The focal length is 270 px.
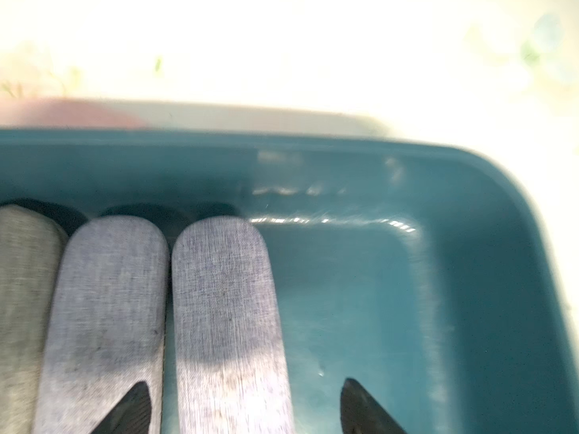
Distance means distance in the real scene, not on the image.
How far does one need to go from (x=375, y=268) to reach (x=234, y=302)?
0.12 metres

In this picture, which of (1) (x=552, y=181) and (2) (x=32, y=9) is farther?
(1) (x=552, y=181)

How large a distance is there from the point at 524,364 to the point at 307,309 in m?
0.12

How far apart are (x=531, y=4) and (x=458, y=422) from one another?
40.4cm

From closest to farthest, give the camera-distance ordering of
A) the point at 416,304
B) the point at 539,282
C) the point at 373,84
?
the point at 539,282 → the point at 416,304 → the point at 373,84

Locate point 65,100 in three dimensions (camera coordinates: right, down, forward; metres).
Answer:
(-0.169, -0.083, 0.181)

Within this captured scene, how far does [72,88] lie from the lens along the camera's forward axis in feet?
0.60

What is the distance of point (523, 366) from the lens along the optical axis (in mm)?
164

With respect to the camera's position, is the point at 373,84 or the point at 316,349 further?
the point at 373,84

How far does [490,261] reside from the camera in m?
0.18

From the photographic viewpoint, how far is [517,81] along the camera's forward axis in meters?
0.32

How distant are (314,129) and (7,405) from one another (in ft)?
0.84

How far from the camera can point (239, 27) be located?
9.34 inches

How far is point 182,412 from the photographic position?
0.399 feet

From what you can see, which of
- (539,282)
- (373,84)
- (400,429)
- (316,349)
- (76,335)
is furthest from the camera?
(373,84)

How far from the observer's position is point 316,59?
252 millimetres

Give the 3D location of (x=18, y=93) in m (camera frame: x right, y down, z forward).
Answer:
(-0.202, -0.087, 0.172)

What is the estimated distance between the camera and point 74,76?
0.613 ft

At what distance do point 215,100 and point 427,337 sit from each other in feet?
0.78

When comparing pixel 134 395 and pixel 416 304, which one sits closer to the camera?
pixel 134 395

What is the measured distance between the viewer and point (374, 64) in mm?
268

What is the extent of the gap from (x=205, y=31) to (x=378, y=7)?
0.563ft

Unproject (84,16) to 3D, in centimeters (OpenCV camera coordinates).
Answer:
(-16.7, -15.4, 20.0)
